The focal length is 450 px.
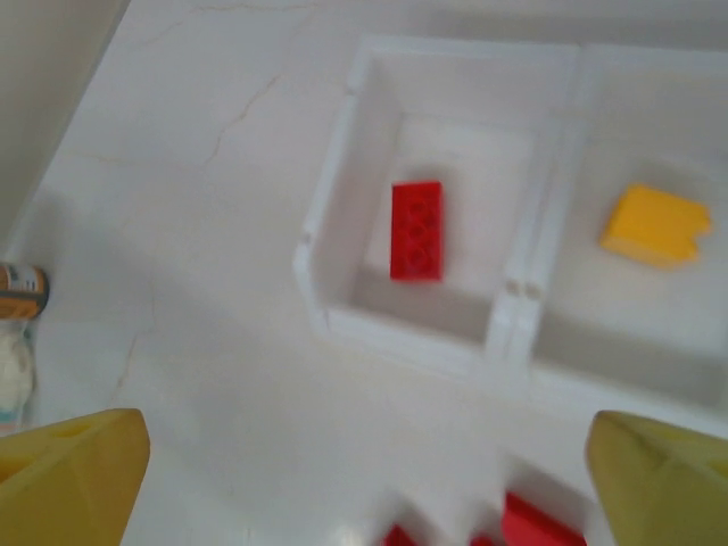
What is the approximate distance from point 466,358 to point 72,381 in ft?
1.144

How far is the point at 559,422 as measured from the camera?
0.264 metres

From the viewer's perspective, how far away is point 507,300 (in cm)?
20.7

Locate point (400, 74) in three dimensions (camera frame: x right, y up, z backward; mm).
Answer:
(24, 121, -272)

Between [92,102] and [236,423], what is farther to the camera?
[92,102]

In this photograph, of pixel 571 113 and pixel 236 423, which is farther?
pixel 236 423

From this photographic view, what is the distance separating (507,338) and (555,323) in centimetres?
7.9

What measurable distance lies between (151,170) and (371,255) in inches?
8.90

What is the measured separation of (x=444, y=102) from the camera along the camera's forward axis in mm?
292

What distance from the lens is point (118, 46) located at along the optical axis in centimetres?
43.8

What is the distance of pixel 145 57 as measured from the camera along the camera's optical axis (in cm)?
42.4

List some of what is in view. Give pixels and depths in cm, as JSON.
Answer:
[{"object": "white tray", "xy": [398, 329], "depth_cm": 25.9}]

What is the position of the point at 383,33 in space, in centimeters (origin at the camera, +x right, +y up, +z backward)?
(1.7, 18.5, -34.3)

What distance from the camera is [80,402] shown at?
15.12 inches

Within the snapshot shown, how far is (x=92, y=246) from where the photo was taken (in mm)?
407

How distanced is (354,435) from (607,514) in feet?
0.751

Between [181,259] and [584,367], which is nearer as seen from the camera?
[584,367]

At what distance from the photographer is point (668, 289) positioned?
0.833 feet
